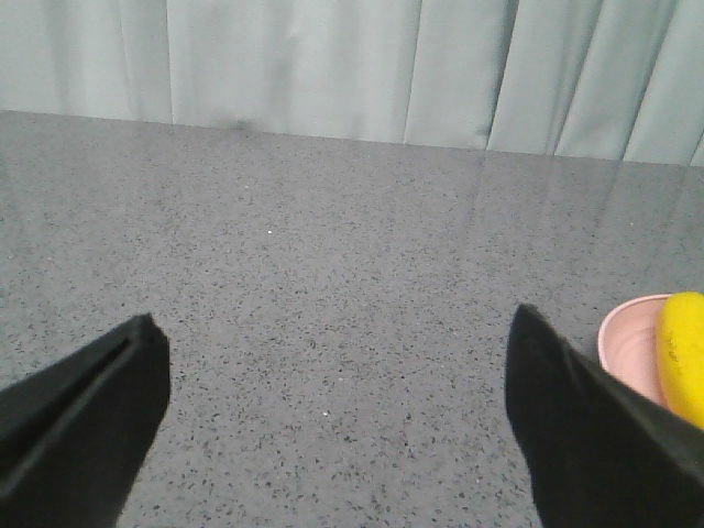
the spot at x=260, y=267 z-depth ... 45.7 cm
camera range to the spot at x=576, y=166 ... 72.5 cm
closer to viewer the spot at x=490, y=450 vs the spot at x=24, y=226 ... the spot at x=490, y=450
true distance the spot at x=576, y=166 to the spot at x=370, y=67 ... 30.5 cm
